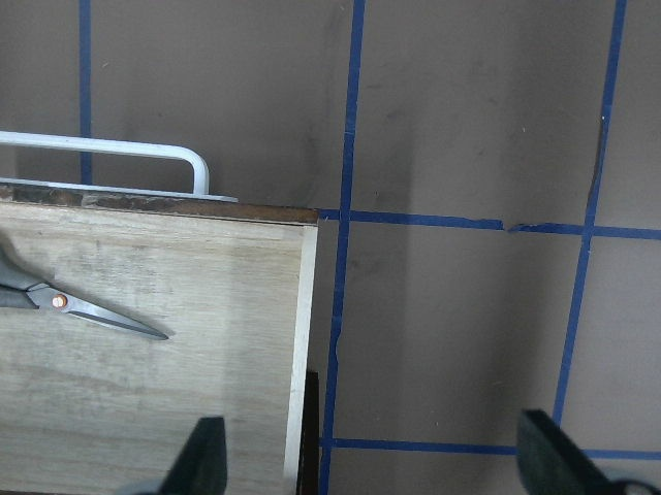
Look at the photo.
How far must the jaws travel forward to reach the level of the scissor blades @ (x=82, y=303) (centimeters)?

~18.6 cm

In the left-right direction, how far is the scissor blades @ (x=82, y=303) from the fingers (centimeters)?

left: 19.5 cm

